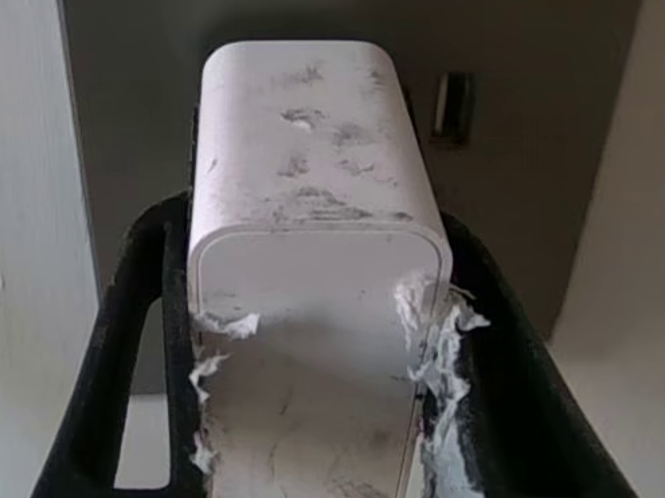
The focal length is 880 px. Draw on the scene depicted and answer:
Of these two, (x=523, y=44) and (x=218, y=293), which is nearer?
(x=218, y=293)

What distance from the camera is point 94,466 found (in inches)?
3.28

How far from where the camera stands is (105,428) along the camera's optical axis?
0.289 feet

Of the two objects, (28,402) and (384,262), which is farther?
(28,402)

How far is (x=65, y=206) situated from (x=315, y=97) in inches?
2.47

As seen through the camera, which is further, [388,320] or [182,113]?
[182,113]

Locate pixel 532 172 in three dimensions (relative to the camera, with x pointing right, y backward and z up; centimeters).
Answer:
(3.4, -15.5, 1.3)

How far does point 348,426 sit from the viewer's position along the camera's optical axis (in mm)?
110

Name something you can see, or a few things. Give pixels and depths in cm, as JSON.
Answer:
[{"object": "wall socket", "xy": [532, 69], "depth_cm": 14.4}, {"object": "adapter", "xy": [305, 216], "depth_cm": 9.8}]

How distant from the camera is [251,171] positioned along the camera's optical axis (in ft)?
0.345

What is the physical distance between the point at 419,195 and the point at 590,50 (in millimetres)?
57

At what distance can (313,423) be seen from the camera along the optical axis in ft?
0.359

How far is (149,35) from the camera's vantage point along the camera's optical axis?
13.3 centimetres

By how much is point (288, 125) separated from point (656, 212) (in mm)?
94

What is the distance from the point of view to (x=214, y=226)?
0.098 metres

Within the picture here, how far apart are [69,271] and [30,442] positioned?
0.050 m

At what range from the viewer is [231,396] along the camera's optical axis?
4.18 inches

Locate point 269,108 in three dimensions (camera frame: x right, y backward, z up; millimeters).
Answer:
(-9, -116, 19)
